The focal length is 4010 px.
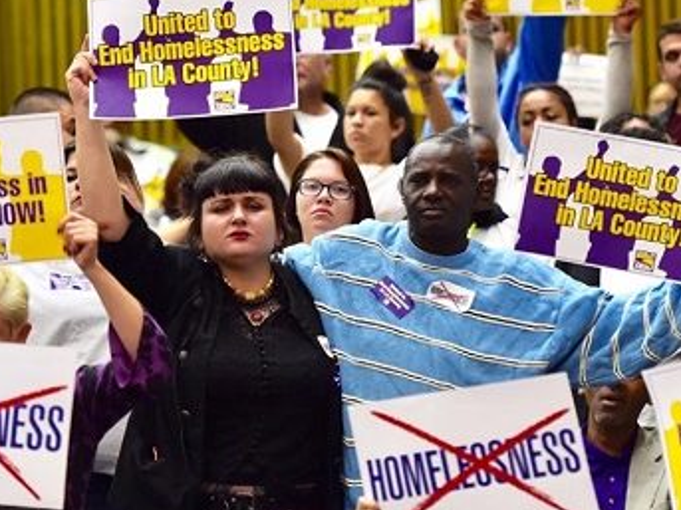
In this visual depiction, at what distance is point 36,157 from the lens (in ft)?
27.2

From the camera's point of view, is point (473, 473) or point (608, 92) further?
point (608, 92)

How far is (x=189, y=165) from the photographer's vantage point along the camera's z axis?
39.6 ft

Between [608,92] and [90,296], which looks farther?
[608,92]

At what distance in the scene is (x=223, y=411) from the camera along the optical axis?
26.9ft

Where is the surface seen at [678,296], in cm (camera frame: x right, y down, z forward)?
(71, 9, 842)

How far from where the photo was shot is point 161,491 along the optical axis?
8036mm

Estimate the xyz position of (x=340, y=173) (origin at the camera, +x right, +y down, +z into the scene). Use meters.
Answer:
(0.00, -0.20, 9.91)

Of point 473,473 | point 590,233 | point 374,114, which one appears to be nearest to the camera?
point 473,473

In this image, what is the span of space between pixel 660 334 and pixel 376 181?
3.68 m

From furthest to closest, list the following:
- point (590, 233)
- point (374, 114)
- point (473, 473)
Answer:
1. point (374, 114)
2. point (590, 233)
3. point (473, 473)

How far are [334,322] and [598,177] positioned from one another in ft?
2.68

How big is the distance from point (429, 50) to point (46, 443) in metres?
5.39

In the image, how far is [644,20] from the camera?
2018cm

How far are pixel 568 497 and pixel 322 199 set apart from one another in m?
2.48

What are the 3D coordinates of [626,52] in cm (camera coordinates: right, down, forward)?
(91, -64, 1271)

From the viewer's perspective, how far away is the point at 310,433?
8265mm

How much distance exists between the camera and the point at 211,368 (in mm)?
8198

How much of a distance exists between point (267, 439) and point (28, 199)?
70 centimetres

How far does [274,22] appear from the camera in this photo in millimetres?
9493

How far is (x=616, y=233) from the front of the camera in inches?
345

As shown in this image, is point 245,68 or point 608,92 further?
point 608,92

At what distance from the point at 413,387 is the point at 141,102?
1.27 metres
